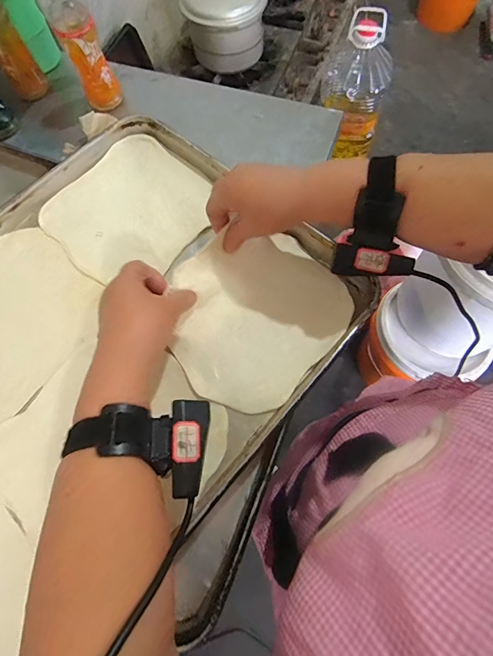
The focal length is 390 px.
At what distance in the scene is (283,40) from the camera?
147.1 centimetres

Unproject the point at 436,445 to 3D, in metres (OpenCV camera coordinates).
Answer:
(0.127, 0.078, 0.265)

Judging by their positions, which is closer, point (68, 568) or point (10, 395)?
point (68, 568)

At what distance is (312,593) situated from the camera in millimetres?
248

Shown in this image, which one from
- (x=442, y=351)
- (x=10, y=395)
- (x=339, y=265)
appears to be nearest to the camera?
(x=339, y=265)

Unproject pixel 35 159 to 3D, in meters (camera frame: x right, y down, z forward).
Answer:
(-0.288, -0.231, 0.515)

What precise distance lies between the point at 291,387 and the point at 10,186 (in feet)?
1.617

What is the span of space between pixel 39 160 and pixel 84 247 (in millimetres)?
173

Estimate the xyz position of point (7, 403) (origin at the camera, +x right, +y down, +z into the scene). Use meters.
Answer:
(-0.242, 0.075, 0.400)

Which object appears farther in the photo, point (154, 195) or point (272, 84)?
point (272, 84)

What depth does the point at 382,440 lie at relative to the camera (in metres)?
0.355

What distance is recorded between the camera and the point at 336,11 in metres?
1.587

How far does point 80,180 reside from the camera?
0.486 m

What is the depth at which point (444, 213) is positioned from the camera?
0.291 m

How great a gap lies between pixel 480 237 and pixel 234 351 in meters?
0.242

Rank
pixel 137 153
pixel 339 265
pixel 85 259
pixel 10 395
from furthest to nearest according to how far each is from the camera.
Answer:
pixel 137 153 → pixel 85 259 → pixel 10 395 → pixel 339 265

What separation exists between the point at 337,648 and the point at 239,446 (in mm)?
182

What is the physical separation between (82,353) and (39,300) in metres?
0.085

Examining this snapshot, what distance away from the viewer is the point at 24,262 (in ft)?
1.469

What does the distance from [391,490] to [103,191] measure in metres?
0.447

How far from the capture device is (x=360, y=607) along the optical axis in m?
0.217

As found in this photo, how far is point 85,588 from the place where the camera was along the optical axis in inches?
9.12

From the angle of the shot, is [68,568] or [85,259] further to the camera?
[85,259]
